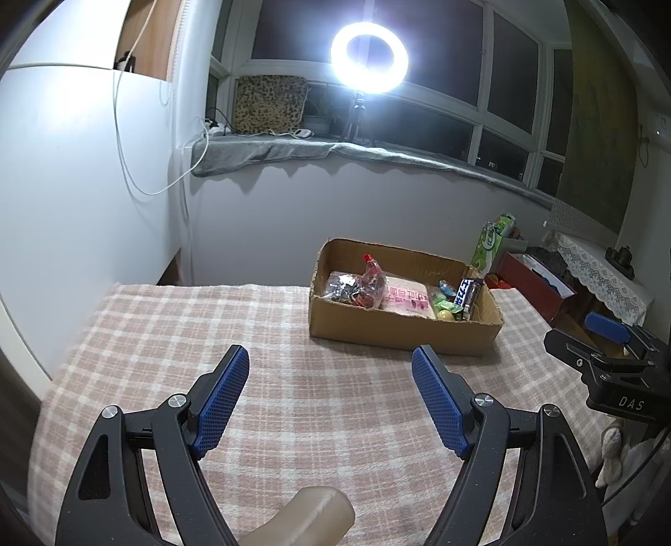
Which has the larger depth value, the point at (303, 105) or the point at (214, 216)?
The point at (303, 105)
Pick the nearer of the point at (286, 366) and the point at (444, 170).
The point at (286, 366)
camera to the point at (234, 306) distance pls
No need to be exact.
~14 in
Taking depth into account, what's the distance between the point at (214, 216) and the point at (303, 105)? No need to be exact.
~33 in
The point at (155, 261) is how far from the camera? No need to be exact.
~22 in
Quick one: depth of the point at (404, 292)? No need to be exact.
~14 in
